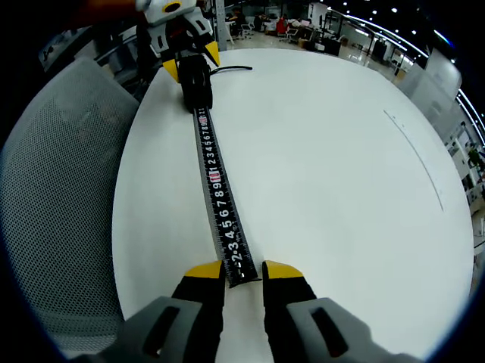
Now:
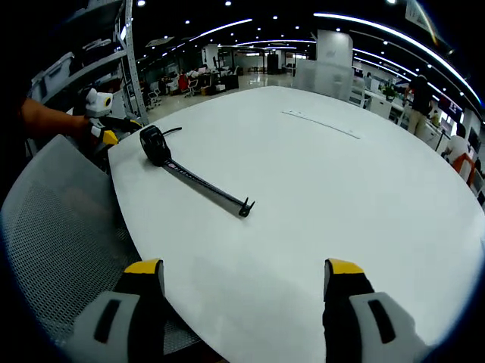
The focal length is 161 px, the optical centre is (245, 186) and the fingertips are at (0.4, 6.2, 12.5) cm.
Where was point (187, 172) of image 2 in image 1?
[211, 136]
